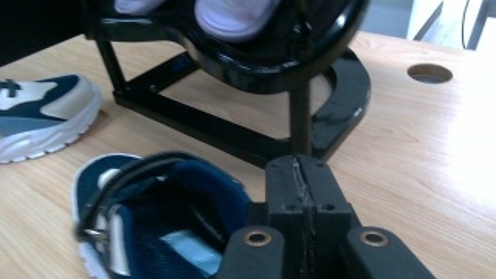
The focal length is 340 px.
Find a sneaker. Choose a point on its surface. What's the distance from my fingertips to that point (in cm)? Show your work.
Where the fingertips would meet: at (292, 183), depth: about 11.2 cm
Sneaker: at (14, 121), depth: about 31.1 cm
Forward = object depth - fingertip depth = 31.1 - 11.2 = 19.9 cm
Right of the fingertips: about -24.3 cm
Down from the fingertips: about -4.6 cm
Straight-line distance = sqrt(forward^2 + right^2 + down^2) = sqrt(19.9^2 + (-24.3)^2 + (-4.6)^2) = 31.7 cm
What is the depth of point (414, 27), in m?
1.669
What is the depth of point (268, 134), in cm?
33.3
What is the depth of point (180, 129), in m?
0.344
